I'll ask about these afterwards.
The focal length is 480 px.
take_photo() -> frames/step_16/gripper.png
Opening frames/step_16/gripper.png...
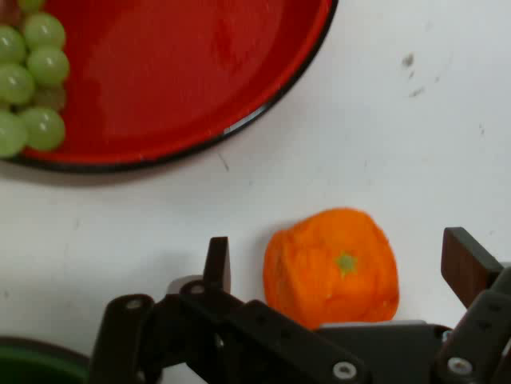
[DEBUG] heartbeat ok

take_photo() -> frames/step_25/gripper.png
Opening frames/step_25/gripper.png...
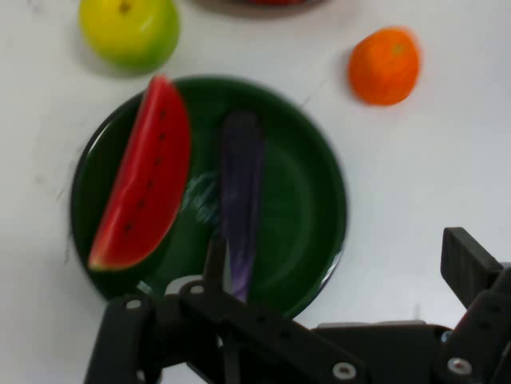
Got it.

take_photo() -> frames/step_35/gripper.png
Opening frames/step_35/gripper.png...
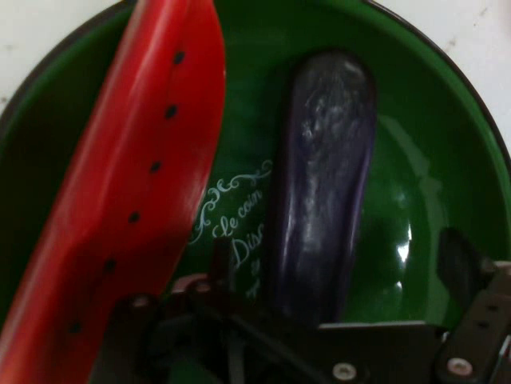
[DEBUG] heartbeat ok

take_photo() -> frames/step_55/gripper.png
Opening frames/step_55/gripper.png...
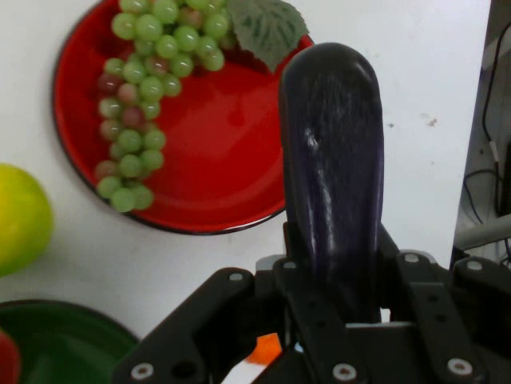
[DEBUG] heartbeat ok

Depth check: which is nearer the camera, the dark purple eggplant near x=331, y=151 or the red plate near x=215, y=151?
the dark purple eggplant
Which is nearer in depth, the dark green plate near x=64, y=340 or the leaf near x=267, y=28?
the dark green plate
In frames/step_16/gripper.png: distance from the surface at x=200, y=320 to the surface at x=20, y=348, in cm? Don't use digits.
ten centimetres
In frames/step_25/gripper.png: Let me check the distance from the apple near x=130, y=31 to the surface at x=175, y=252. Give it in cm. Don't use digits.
eighteen centimetres
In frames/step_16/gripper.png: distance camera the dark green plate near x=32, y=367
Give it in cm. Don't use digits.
nineteen centimetres
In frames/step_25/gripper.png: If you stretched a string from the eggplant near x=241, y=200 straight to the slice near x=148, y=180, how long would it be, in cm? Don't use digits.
eight centimetres
